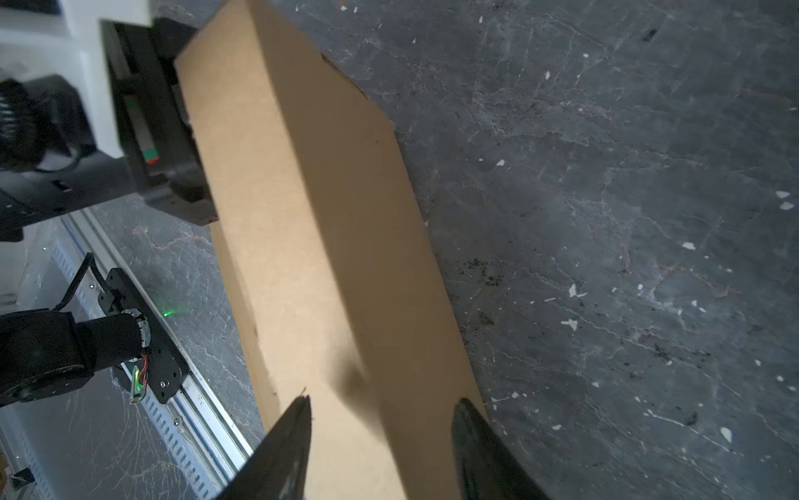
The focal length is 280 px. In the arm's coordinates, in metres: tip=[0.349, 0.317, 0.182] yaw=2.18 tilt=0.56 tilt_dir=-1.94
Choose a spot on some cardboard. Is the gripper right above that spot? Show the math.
Cardboard: at (342, 309)
Spot straight below the gripper: (423, 350)
Offset right in the picture ≈ -0.020 m
Offset up in the picture ≈ 0.030 m
Picture right, in the arm's axes = (cos(yaw), sin(yaw)) = (cos(2.18), sin(2.18)) = (-0.572, 0.820)
Picture up, in the arm's axes = (-sin(yaw), cos(yaw)) = (-0.820, -0.572)
Move = offset right × picture right + offset up × picture up = -0.020 × (-0.572, 0.820) + 0.030 × (-0.820, -0.572) = (-0.013, -0.034) m
Target = tip + move = (0.349, 0.317) + (-0.013, -0.034) = (0.336, 0.283) m
Distance to move = √((-0.013)² + (-0.034)²) = 0.036 m
Lined up (within 0.02 m)? 0.036 ≥ 0.02, so no
